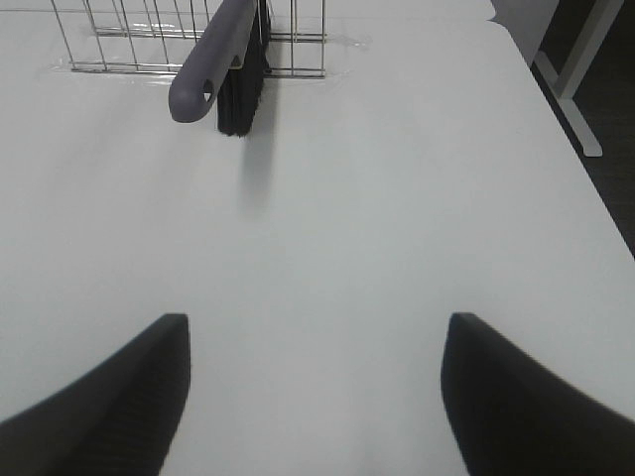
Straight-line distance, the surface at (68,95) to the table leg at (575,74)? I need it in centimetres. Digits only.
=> 143.0
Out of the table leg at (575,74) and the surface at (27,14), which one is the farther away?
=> table leg at (575,74)
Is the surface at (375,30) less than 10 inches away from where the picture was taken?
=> No.
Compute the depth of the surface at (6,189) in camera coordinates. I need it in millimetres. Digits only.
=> 464
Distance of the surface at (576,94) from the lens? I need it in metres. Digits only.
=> 1.691
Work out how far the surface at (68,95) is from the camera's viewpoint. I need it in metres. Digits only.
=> 0.560
